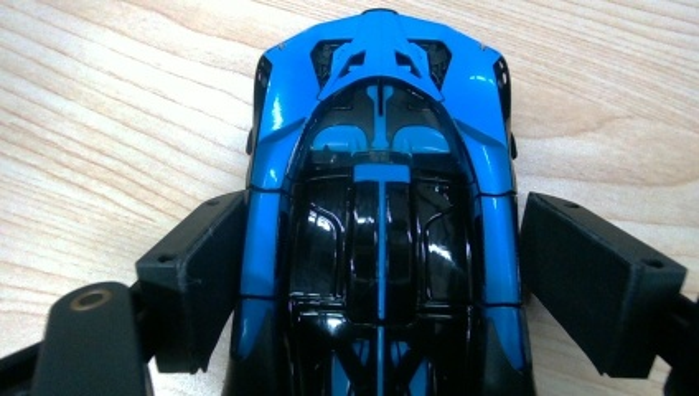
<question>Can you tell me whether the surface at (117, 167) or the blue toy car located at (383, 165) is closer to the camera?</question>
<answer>The blue toy car located at (383, 165).</answer>
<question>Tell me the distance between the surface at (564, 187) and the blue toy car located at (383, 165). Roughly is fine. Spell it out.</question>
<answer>Seven centimetres.</answer>
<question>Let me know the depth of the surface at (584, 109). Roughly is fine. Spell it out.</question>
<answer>Twelve centimetres.</answer>
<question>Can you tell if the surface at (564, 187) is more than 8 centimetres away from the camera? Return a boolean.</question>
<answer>True</answer>
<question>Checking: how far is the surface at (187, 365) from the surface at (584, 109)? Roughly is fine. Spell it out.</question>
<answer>Thirteen centimetres.</answer>
